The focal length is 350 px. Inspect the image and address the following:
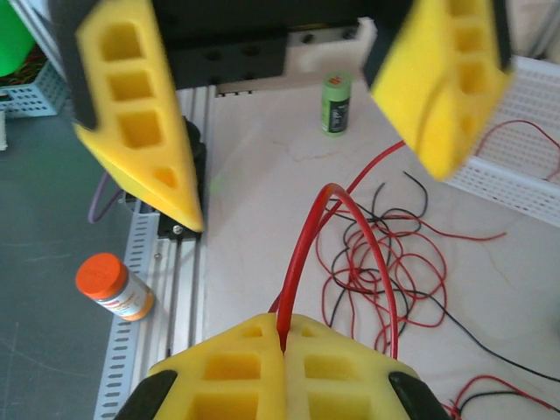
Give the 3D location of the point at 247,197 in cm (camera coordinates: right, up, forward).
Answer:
(-5.2, 2.1, 57.8)

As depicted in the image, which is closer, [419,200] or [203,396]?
[203,396]

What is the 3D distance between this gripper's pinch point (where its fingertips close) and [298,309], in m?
0.39

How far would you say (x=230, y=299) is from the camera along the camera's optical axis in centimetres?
48.0

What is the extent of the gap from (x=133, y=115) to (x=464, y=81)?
10.4cm

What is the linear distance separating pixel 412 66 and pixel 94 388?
19.76 inches

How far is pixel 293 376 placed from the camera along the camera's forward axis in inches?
2.44

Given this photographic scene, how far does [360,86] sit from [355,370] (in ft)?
2.38

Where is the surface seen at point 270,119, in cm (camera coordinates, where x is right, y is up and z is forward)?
(-1.5, 17.9, 68.2)

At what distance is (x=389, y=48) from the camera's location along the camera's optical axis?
137 mm

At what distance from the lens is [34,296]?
1.670ft

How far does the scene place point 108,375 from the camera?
0.44 m

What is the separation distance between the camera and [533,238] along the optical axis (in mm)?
494

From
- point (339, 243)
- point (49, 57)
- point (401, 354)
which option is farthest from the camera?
point (49, 57)

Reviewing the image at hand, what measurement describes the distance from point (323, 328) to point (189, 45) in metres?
0.12

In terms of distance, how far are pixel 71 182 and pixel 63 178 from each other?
2.1 cm

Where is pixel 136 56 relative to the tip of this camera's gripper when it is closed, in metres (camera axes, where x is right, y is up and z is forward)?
(-0.043, 0.078, 0.006)

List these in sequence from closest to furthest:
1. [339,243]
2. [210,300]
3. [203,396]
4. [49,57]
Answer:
[203,396] → [210,300] → [339,243] → [49,57]

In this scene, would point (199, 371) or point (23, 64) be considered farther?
point (23, 64)

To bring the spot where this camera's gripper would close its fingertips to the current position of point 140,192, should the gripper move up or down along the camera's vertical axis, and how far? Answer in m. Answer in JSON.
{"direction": "up", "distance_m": 0.039}

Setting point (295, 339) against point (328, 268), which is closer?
point (295, 339)

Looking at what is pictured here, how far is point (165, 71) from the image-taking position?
3.75 inches

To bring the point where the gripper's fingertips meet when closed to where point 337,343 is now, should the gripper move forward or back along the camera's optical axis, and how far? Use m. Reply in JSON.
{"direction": "back", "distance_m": 0.019}

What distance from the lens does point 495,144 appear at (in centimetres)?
59.0

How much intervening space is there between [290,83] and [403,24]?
0.67 metres

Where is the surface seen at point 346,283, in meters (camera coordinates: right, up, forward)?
(0.096, -0.103, 0.479)

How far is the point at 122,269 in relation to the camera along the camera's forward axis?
0.40m
